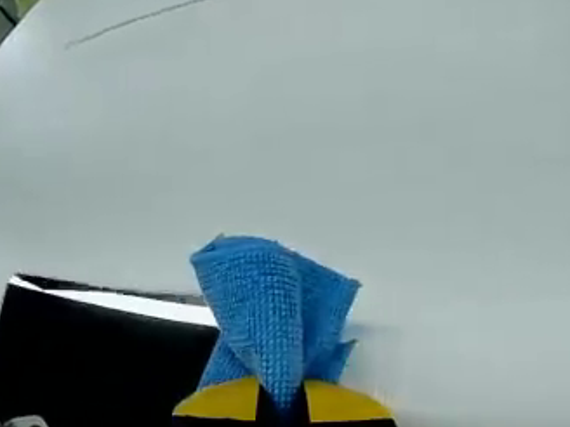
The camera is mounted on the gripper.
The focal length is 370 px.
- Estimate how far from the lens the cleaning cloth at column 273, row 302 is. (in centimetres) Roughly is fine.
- 10 cm
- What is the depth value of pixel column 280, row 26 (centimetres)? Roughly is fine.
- 32 cm
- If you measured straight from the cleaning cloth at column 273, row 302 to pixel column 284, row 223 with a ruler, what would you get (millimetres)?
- 115 mm
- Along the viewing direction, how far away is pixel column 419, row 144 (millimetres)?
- 219 mm
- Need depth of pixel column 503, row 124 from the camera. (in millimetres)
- 210 mm
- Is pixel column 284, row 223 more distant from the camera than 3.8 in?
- yes
